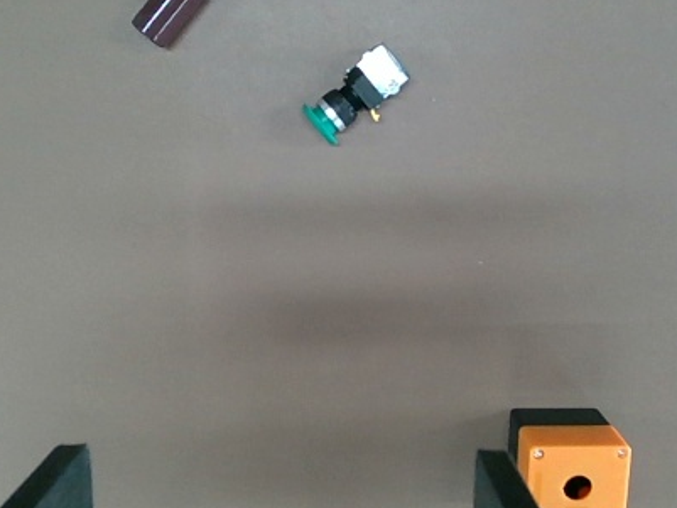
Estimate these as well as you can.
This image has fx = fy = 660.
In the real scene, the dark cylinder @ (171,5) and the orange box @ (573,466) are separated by 46 cm, point to point.
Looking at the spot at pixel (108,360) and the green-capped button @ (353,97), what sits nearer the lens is the green-capped button @ (353,97).
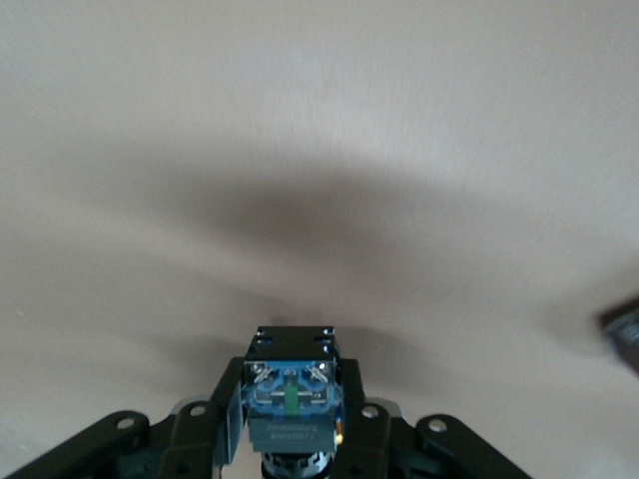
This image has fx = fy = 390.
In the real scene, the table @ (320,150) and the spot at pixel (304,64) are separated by 4 cm, point to point.
